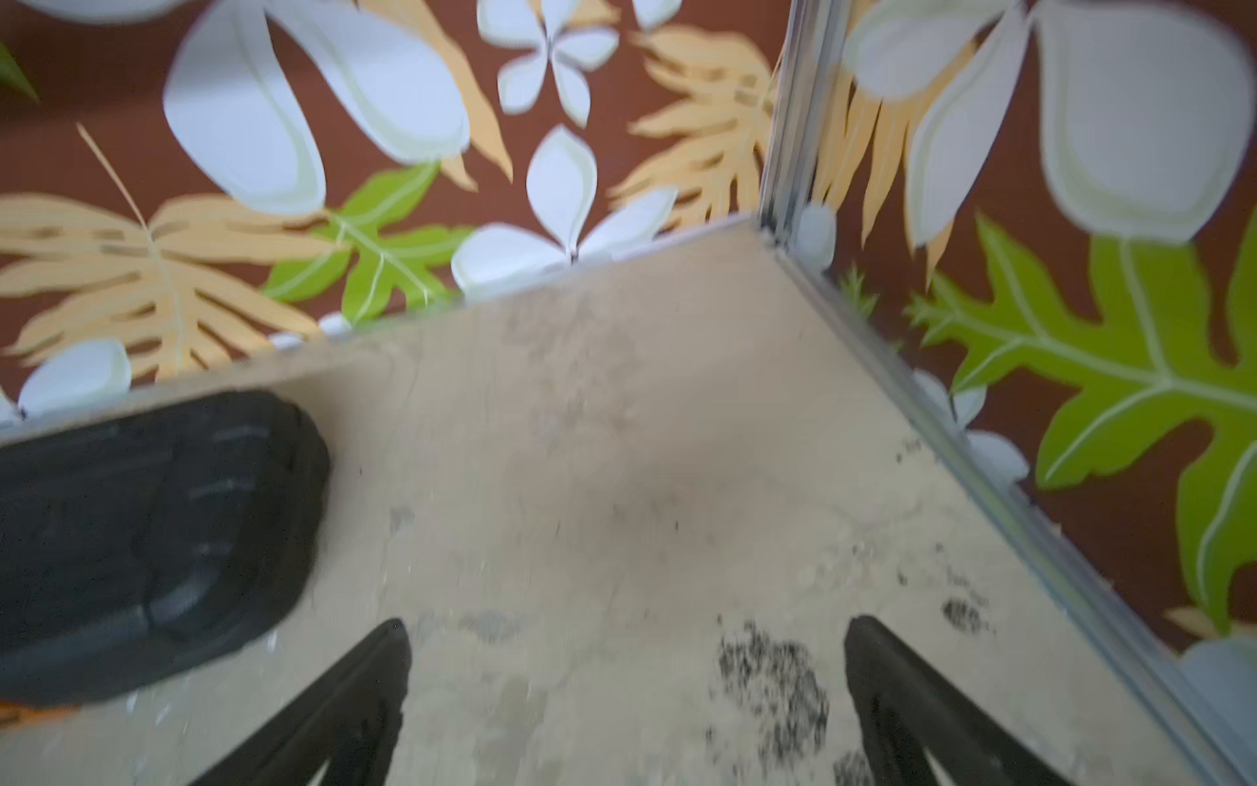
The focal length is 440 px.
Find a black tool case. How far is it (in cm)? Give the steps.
Location: (163, 509)
Edges: (124, 418), (186, 668)
Size in pixels = sqrt((186 - 124)^2 + (668 - 418)^2) = 258 px
Actual size: about 14.4 cm
Distance from the camera = focal length * actual size / size in pixels = 440 * 14.4 / 258 = 24.6 cm
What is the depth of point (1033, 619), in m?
0.23
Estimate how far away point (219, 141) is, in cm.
29.3
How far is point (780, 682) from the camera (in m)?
0.22
